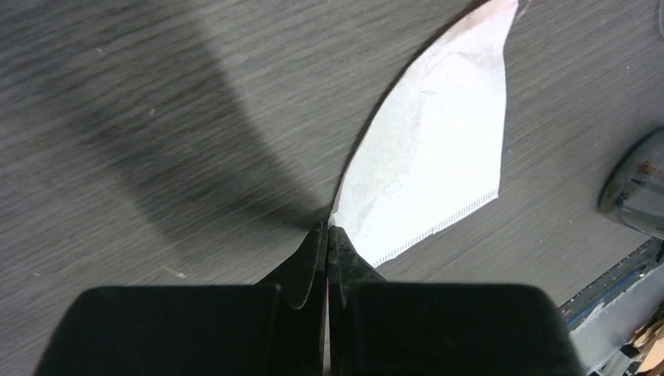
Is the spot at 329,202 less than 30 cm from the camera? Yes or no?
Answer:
yes
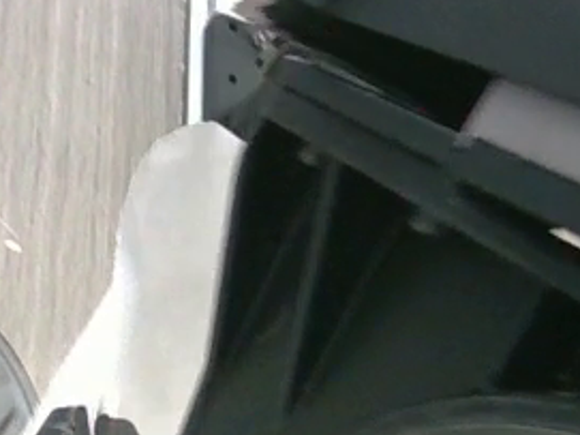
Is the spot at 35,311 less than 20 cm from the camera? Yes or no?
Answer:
no
